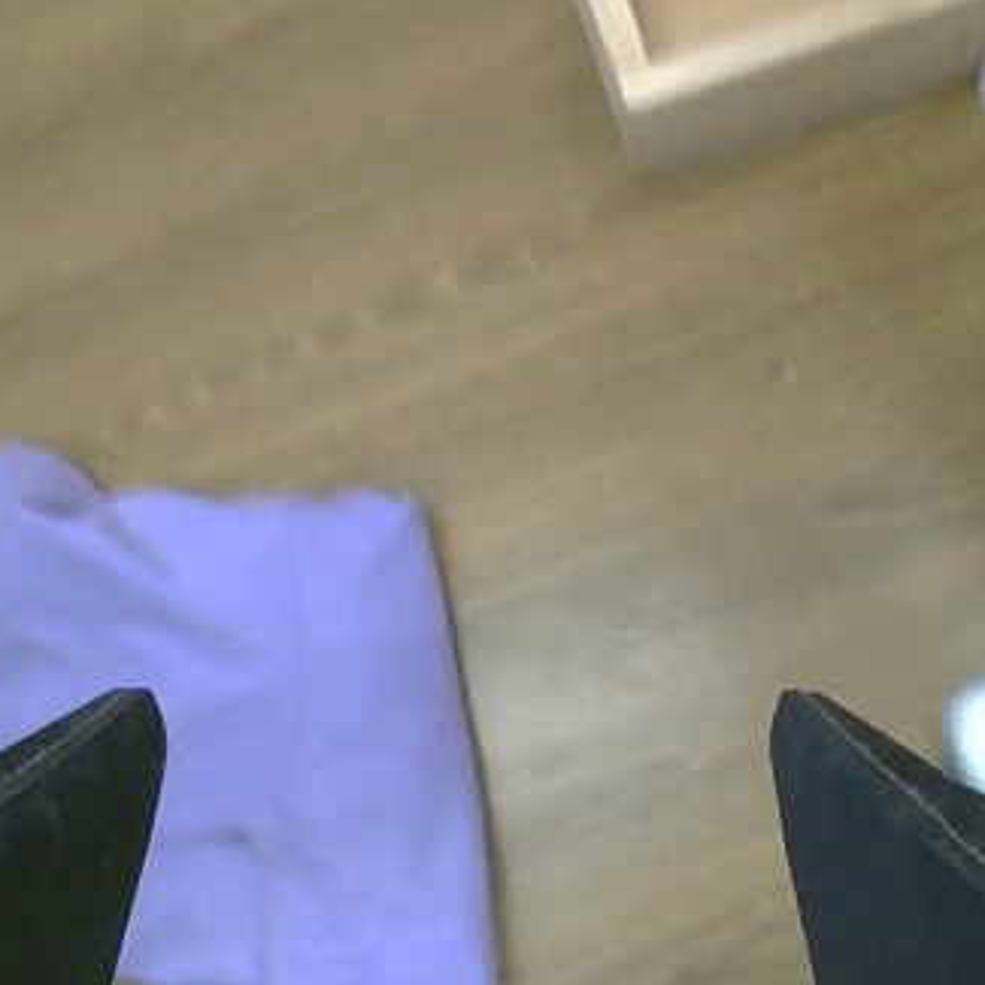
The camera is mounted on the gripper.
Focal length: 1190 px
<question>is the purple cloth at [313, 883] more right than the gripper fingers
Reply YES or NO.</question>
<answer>NO</answer>
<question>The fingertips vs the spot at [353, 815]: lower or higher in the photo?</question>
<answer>higher</answer>
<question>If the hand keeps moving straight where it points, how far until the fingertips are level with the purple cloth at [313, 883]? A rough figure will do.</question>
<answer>4 inches</answer>
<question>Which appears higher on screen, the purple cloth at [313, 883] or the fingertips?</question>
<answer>the fingertips</answer>
